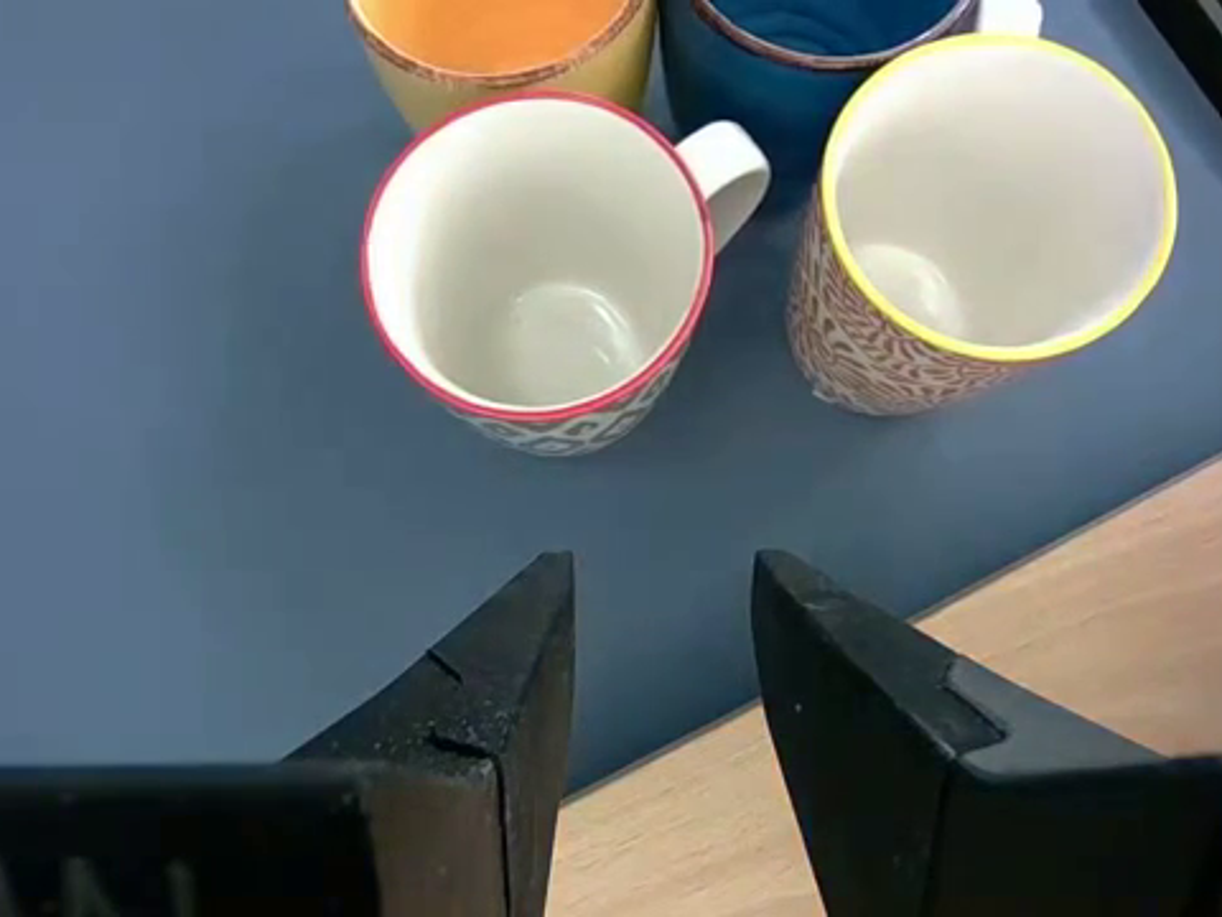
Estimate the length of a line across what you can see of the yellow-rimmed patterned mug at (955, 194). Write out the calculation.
True size ~ 8.3 cm
Opposite edges: (897, 60), (1030, 366)
Size in pixels = sqrt((1030 - 897)**2 + (366 - 60)**2) = 334 px
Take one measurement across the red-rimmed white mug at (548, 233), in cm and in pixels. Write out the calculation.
True size ~ 8.6 cm
Opposite edges: (459, 414), (612, 106)
Size in pixels = sqrt((612 - 459)**2 + (414 - 106)**2) = 344 px
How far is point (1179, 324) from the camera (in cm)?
30.2
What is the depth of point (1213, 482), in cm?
24.6
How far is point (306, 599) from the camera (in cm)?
29.1
